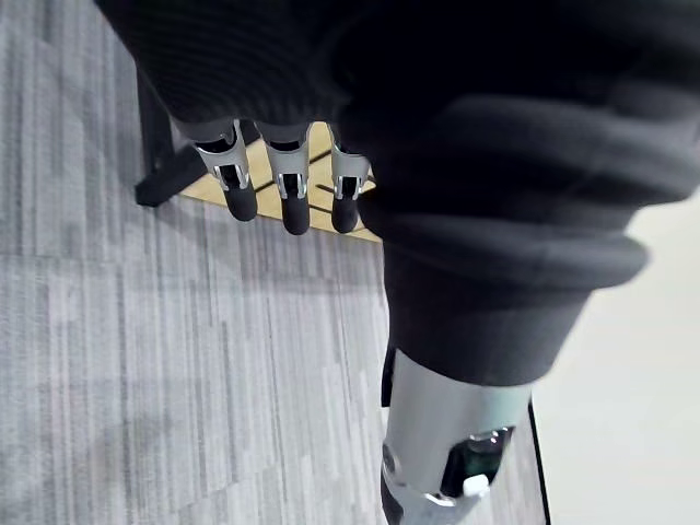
Between the surface at [23, 328] and the surface at [85, 231], the lens is nearest to the surface at [23, 328].
Measured from the camera, the farther of the surface at [346, 429] and the surface at [137, 109] is the surface at [346, 429].
The actual distance between the surface at [44, 81] and the surface at [346, 429] is close to 104.7 cm.
In camera coordinates, the surface at [86, 316] has a depth of 56.0 cm.
The range from the camera to the surface at [44, 81] is 56.3 cm.
The distance between the camera and the surface at [150, 217] comes out to 66.4 cm.
